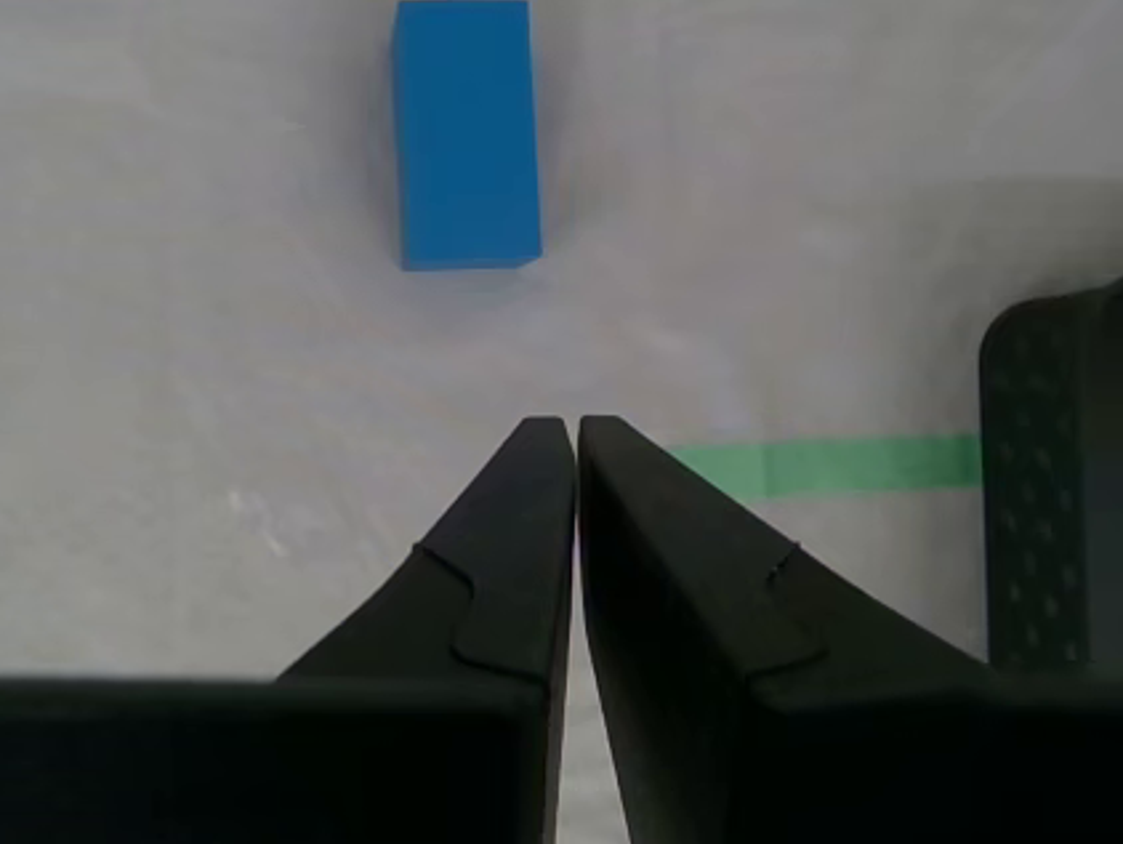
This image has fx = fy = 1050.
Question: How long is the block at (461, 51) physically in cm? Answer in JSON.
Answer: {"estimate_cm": 7.9}

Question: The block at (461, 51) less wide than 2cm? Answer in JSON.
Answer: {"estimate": false}

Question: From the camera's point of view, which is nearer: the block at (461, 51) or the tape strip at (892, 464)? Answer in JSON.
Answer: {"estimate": "block"}

